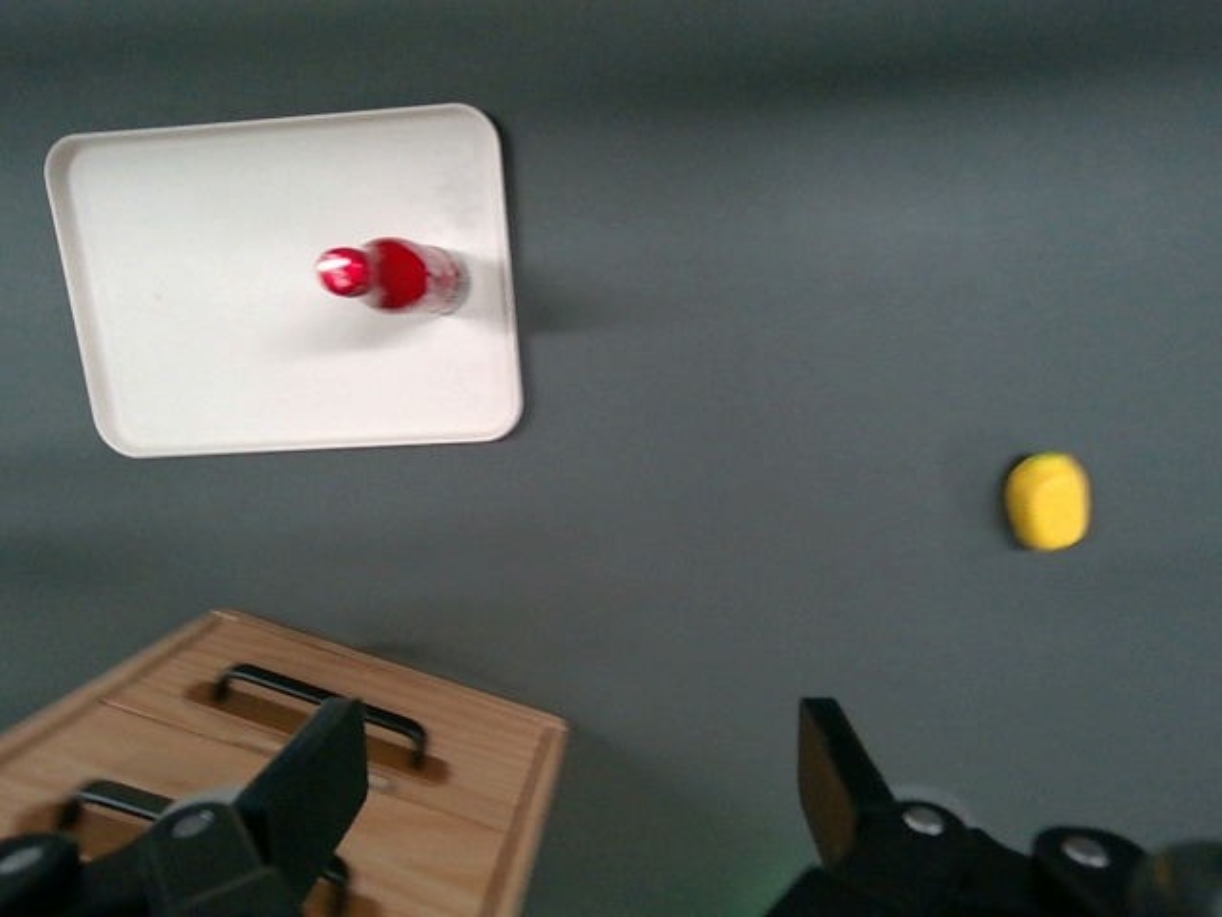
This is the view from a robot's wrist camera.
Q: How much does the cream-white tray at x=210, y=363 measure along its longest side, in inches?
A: Best guess, 15.0 inches.
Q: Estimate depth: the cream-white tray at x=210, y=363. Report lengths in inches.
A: Somewhere near 24.6 inches.
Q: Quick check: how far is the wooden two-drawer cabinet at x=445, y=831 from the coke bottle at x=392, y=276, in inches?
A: ~14.5 inches
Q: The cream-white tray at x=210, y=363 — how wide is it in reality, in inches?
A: It measures about 10.5 inches.
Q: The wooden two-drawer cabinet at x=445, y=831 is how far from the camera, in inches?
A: Approximately 19.4 inches.
